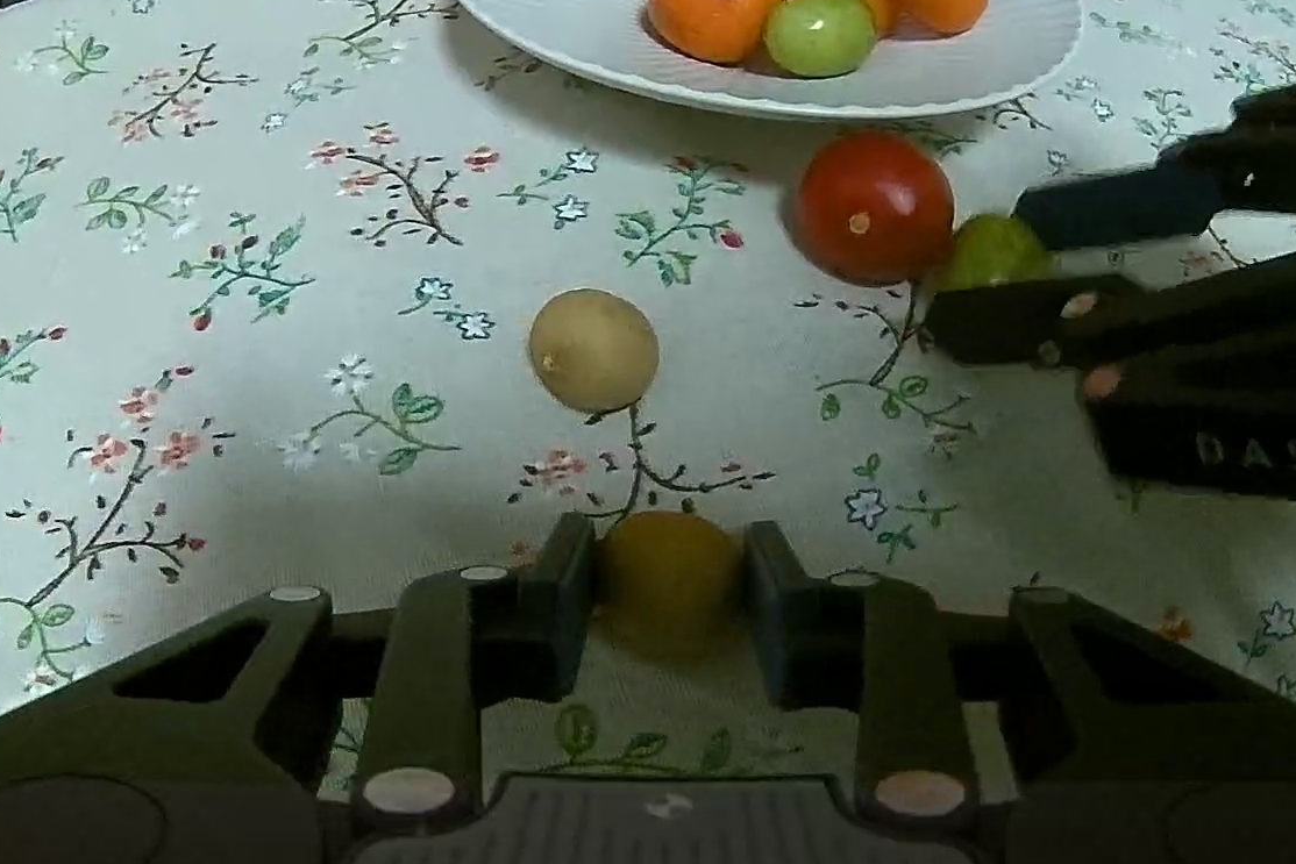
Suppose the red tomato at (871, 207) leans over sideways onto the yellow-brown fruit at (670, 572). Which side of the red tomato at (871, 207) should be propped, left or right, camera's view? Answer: left
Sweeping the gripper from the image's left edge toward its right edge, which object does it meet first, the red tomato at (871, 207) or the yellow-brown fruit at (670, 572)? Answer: the yellow-brown fruit
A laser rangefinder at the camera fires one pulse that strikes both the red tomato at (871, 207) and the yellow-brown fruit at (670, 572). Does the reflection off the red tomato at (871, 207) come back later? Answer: yes
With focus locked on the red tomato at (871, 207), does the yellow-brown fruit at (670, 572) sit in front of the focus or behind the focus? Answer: in front of the focus
